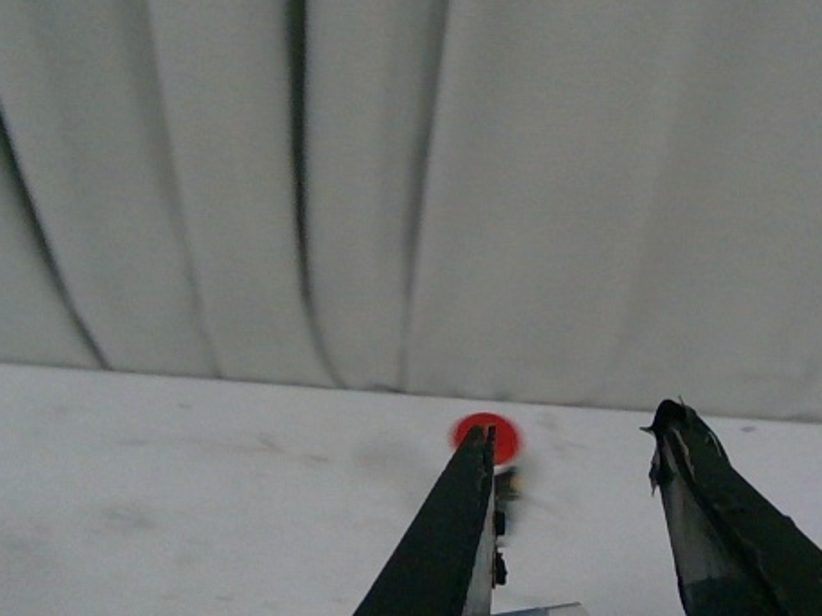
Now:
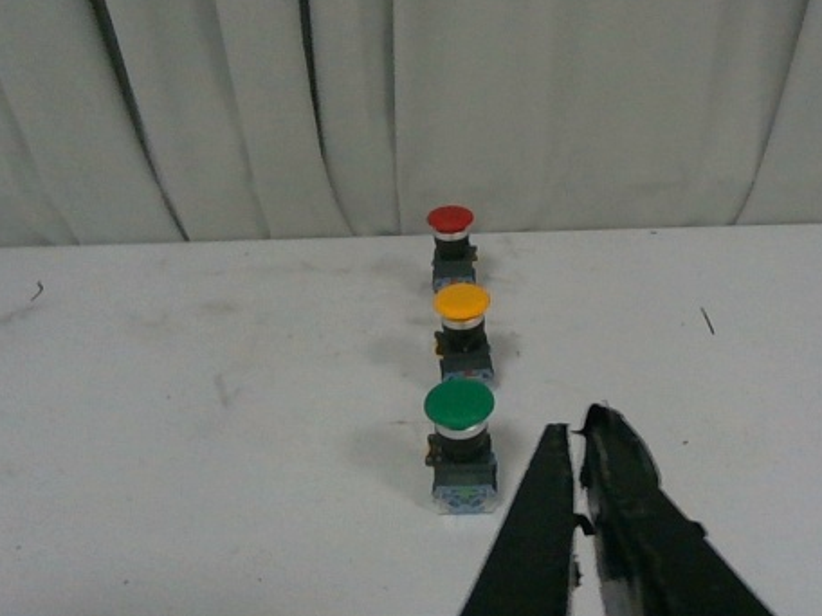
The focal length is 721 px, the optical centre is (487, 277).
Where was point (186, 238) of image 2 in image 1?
[106, 367]
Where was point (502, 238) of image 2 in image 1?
[543, 417]
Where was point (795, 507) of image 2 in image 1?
out of view
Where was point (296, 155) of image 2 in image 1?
[267, 291]
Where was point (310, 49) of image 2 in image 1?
[302, 152]
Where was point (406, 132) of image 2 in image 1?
[430, 277]
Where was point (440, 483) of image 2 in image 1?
out of view
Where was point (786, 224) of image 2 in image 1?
out of view
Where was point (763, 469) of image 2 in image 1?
out of view
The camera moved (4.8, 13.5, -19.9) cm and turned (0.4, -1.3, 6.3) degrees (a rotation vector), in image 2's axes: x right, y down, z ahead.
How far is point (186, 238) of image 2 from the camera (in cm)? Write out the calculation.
Same point in image 1: (106, 367)
Lens distortion: small
Corrected for the turn = (106, 367) rotated by (-0.4, 1.3, -6.3) degrees = (139, 411)
Parallax in y = 411 - 238 = 173 px
Pixels from centre = 411 - 277 = 134 px
Depth = (focal length * move down - pixels from centre * move ahead) / parallax = (721 * 13.5 - 134 * (-19.9)) / 173 = (9733.5 - (-2666.6)) / 173 = 12400.1 / 173 = 71.7 cm
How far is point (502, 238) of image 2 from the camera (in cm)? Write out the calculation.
Same point in image 1: (543, 417)
Lens distortion: small
Corrected for the turn = (543, 417) rotated by (-0.4, 1.3, -6.3) degrees = (575, 415)
Parallax in y = 415 - 238 = 177 px
Pixels from centre = 415 - 277 = 138 px
Depth = (focal length * move down - pixels from centre * move ahead) / parallax = (721 * 13.5 - 138 * (-19.9)) / 177 = (9733.5 - (-2746.2)) / 177 = 12479.7 / 177 = 70.5 cm
